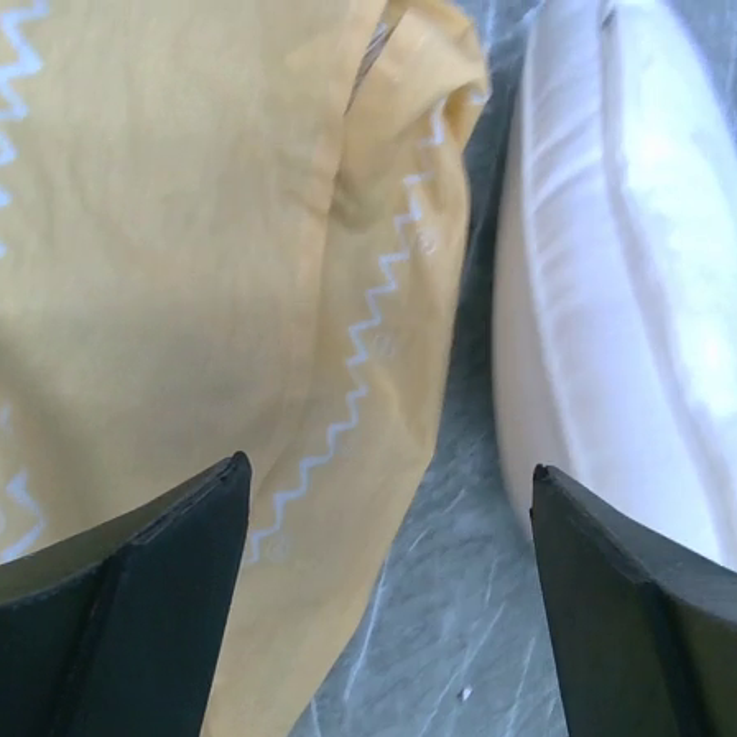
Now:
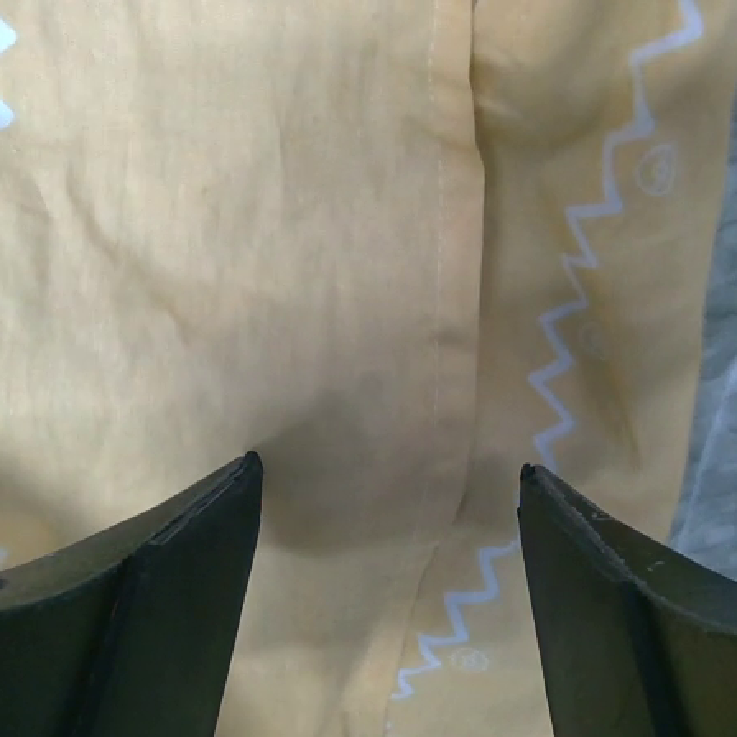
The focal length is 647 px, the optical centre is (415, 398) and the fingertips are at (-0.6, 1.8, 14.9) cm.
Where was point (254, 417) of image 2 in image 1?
[181, 345]
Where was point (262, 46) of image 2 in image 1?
[211, 124]
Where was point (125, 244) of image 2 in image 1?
[107, 217]
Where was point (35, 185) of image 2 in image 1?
[45, 162]
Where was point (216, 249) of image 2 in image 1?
[166, 235]
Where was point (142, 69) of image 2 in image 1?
[129, 112]
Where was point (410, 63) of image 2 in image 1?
[297, 159]
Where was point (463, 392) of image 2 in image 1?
[307, 356]
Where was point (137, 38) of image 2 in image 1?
[129, 93]
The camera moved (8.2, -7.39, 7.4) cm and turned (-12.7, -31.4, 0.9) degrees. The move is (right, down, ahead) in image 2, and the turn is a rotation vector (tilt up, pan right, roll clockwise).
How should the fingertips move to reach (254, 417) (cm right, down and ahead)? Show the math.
In image 1: (181, 345)
Lens distortion: small
Corrected for the turn = (181, 345) rotated by (12.7, 31.4, -0.9) degrees = (544, 198)
Parallax in x = 544 − 254 = 290 px
Pixels from centre = 544 − 415 = 129 px
Depth = (focal length × move right − pixels from centre × move ahead) / parallax = (647 × 8.2 − 129 × 7.4) / 290 = (5305.4 − 954.6) / 290 = 4350.8 / 290 = 15.0 cm
Right of the camera = (x − centre x) × depth / focal length = (254 − 415) × 15.0 / 647 = -3.7 cm
Down from the camera = (y − centre y) × depth / focal length = (417 − 398) × 15.0 / 647 = 0.4 cm
From the fingertips = (right, down, depth) − fingertips = (-3.7, 0.4, 15.0) − (-0.6, 1.8, 14.9) = (-3.1, -1.4, 0.1) cm
Is that point where the fingertips would close? maybe
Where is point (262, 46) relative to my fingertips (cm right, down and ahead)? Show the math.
In image 1: (211, 124)
Lens distortion: small
Corrected for the turn = (211, 124) rotated by (12.7, 31.4, -0.9) degrees = (568, -59)
Parallax in x = 568 − 262 = 306 px
Pixels from centre = 568 − 415 = 153 px
Depth = (focal length × move right − pixels from centre × move ahead) / parallax = (647 × 8.2 − 153 × 7.4) / 306 = (5305.4 − 1132.2) / 306 = 4173.2 / 306 = 13.6 cm
Right of the camera ≈ -3.3 cm
Down from the camera ≈ -7.5 cm
From the fingertips = (right, down, depth) − fingertips = (-3.3, -7.5, 13.6) − (-0.6, 1.8, 14.9) = (-2.7, -9.3, -1.3) cm
Is that point where the fingertips would close? no
